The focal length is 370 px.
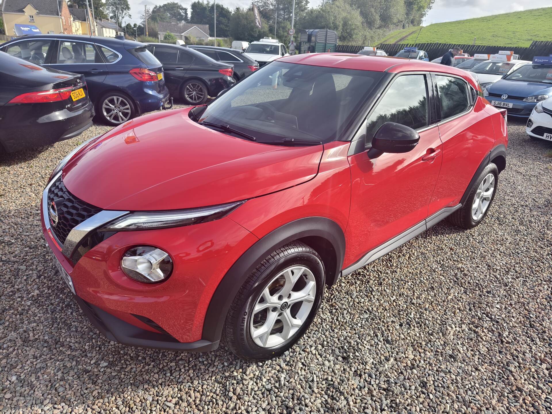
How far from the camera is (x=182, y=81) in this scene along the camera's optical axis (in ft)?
31.3

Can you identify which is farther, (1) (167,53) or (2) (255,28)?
(2) (255,28)

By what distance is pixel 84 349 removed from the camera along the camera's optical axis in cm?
225

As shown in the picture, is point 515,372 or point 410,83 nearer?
point 515,372

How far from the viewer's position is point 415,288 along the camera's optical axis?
3082 mm

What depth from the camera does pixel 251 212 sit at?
1.83m

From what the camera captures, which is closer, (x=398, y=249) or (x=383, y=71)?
(x=383, y=71)

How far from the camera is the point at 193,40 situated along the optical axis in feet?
205

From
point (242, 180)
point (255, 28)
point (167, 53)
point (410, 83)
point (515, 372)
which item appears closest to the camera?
point (242, 180)

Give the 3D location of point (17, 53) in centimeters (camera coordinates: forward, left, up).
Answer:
(652, 453, 268)

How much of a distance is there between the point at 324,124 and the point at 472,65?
14.6 m

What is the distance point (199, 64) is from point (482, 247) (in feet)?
26.7

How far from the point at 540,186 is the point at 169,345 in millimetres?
6031

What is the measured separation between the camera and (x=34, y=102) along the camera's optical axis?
4453 millimetres

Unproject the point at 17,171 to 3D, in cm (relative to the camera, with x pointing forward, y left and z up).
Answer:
(467, 324, 45)

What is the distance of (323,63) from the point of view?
2936 millimetres

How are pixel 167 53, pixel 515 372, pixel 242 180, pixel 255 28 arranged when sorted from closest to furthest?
pixel 242 180 → pixel 515 372 → pixel 167 53 → pixel 255 28

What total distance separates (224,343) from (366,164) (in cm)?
136

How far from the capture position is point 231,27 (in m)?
61.7

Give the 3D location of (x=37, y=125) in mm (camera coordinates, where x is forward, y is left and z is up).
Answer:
(4531, 2901, 987)

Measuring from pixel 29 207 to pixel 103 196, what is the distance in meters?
2.53

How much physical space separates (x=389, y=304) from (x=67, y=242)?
2.22 meters

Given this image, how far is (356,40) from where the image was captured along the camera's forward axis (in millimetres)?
57344
